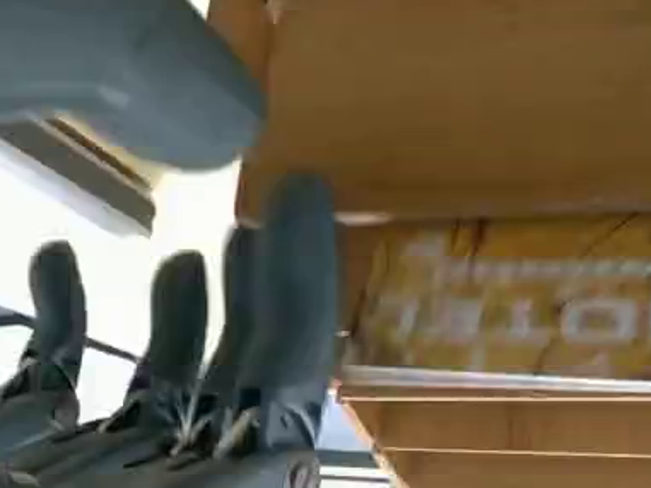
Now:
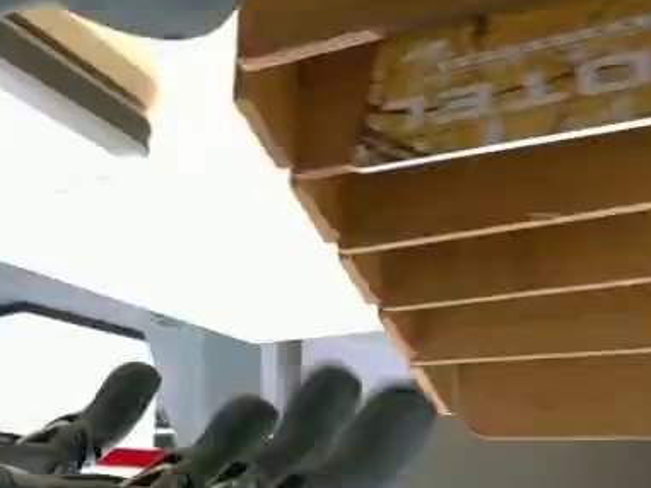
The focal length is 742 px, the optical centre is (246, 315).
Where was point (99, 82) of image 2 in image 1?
[110, 167]
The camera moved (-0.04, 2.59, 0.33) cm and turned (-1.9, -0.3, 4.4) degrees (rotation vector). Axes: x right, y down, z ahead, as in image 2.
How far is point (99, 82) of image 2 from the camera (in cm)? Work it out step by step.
Match in image 1: (110, 167)
Lens distortion: small
Corrected for the turn = (110, 167) rotated by (1.9, 0.3, -4.4) degrees = (101, 152)
Parallax in y = 152 - 82 = 70 px
Pixels from centre = 152 - 315 = -163 px
Depth = (focal length × move down - pixels from centre × move ahead) / parallax = (742 × 2.59 - (-163) × 0.33) / 70 = (1921.78 - (-53.79)) / 70 = 1975.57 / 70 = 28.2 cm
